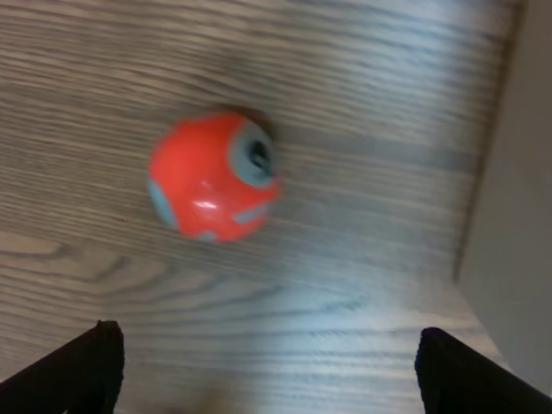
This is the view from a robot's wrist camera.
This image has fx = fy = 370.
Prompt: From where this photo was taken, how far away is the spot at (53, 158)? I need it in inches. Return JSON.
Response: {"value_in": 8}

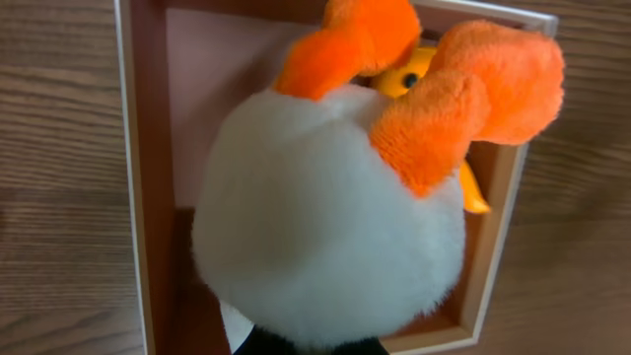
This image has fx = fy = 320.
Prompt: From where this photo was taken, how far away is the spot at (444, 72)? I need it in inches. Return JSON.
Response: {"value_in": 3}

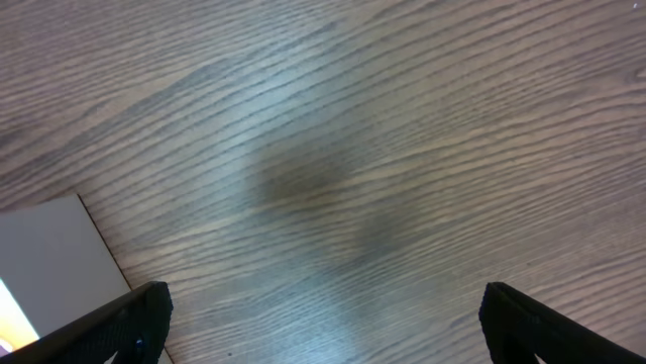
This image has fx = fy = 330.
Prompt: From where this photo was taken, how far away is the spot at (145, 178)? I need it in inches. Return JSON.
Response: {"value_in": 10}

